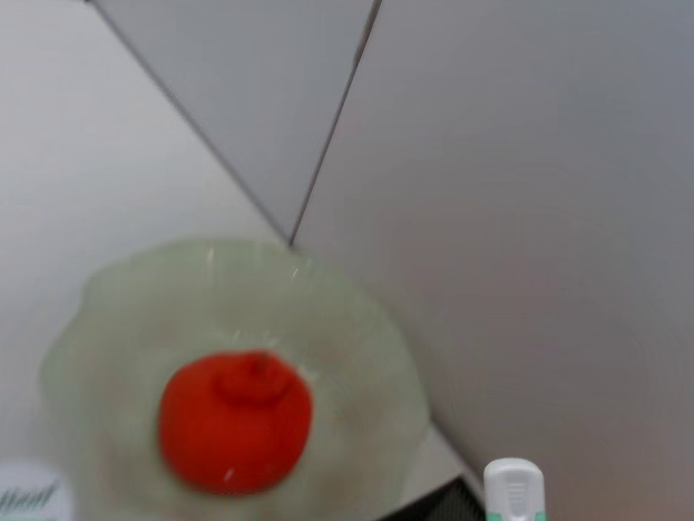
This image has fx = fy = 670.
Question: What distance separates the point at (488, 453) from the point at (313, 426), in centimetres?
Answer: 11.8 centimetres.

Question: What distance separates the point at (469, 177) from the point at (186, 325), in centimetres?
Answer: 20.7 centimetres.

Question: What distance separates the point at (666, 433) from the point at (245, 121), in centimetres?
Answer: 39.3 centimetres.

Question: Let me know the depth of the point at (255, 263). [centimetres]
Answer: 47.0 centimetres.

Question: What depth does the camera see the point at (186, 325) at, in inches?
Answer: 17.7 inches.

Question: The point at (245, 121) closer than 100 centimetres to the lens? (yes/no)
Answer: Yes.

